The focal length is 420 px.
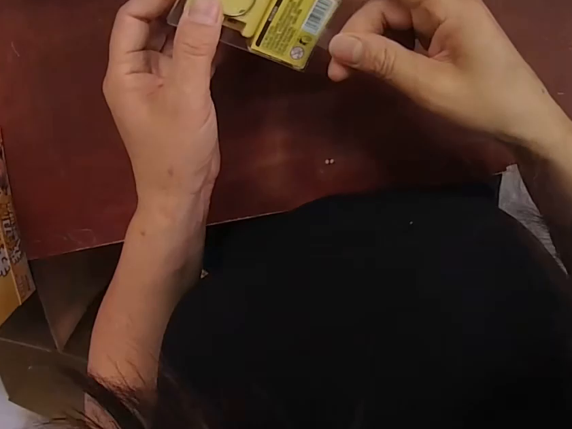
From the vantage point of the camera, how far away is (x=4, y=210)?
383mm

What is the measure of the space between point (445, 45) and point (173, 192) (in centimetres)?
16.9

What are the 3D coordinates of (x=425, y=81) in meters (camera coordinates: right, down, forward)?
(0.069, -0.068, 0.196)

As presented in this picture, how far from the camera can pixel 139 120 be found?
219mm

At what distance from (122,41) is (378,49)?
0.470 feet

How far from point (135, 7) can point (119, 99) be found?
0.055 metres

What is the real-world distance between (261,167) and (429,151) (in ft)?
0.514

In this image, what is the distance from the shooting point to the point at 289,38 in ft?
0.740

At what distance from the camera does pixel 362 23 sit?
0.697ft

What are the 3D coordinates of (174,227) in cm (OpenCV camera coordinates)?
(-6.9, 0.8, 25.2)

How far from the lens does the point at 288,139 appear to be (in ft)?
1.158

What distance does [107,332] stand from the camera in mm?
299

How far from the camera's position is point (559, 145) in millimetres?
200

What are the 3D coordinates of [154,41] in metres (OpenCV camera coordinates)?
(-0.085, -0.109, 0.242)

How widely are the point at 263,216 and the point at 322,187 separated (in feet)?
0.198

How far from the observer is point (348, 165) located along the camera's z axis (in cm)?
36.6

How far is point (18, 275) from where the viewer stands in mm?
410
